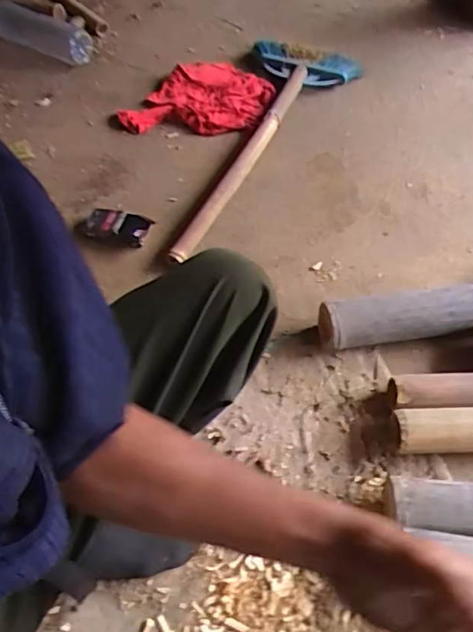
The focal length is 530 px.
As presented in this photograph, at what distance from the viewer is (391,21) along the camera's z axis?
137.7 cm

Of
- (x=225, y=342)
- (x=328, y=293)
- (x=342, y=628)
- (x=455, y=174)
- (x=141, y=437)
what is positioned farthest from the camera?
(x=455, y=174)

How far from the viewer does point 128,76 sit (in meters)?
1.208

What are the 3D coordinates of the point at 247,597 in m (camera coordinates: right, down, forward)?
(0.014, 0.343, 0.647)

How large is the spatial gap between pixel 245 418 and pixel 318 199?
0.479 m

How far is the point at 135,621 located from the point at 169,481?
338 millimetres

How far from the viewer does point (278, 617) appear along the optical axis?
63.6 cm

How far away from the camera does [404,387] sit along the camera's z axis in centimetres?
75.3

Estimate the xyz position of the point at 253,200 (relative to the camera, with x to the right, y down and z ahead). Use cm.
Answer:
(3.4, -22.3, 102.1)

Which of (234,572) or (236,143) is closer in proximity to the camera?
(234,572)

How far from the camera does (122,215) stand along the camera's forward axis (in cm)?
94.2

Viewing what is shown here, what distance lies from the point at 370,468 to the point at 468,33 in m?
1.177

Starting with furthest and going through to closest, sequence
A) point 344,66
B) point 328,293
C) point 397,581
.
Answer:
1. point 344,66
2. point 328,293
3. point 397,581

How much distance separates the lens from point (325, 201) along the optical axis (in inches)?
40.34

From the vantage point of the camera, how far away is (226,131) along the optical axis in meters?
1.111

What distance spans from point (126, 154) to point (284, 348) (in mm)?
535

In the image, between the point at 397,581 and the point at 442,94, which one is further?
the point at 442,94

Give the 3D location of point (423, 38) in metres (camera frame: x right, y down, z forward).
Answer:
(0.456, -0.675, 1.291)

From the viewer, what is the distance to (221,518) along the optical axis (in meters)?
0.403

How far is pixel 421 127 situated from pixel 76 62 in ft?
2.600

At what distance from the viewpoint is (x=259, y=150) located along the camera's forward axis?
105.5 cm

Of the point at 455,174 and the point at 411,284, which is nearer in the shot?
the point at 411,284

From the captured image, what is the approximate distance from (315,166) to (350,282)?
292 millimetres
